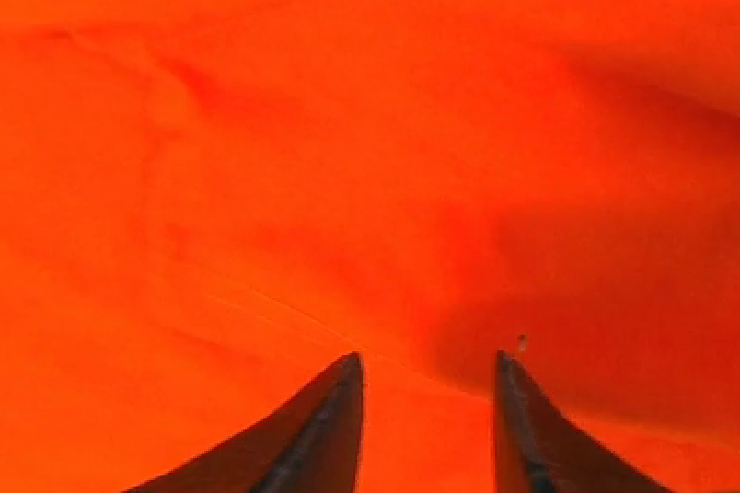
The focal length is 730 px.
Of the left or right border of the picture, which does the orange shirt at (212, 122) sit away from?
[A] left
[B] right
B
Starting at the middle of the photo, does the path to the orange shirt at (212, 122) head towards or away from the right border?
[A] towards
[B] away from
B
